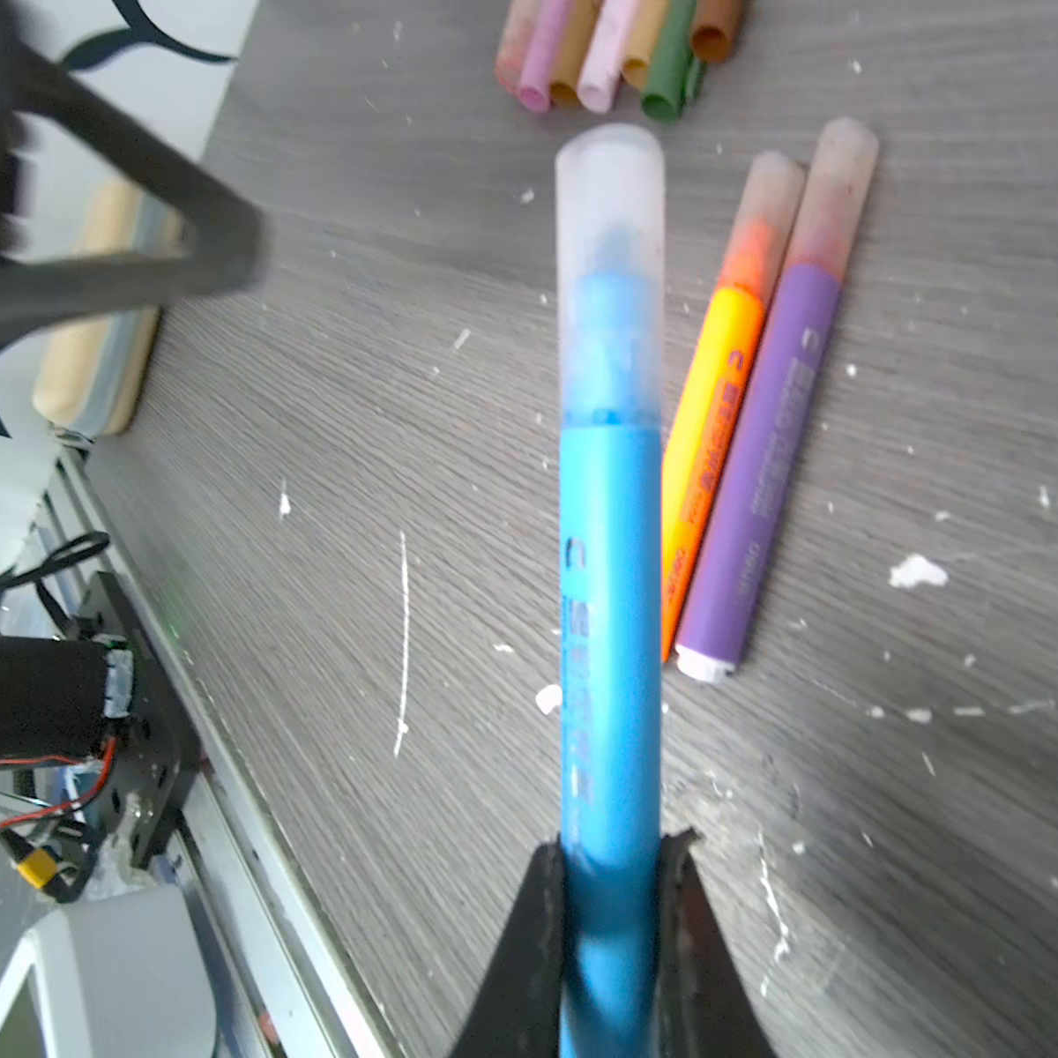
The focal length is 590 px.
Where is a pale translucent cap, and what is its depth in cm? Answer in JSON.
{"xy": [844, 163], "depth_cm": 14.8}
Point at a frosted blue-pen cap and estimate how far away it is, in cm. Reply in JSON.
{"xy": [608, 167], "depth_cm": 7.7}
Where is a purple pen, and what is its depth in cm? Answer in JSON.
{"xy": [732, 563], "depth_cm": 14.3}
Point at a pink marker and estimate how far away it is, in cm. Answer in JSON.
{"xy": [597, 85], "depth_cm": 20.5}
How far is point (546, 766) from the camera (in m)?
0.176
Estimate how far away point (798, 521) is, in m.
0.148
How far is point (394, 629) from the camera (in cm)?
22.7
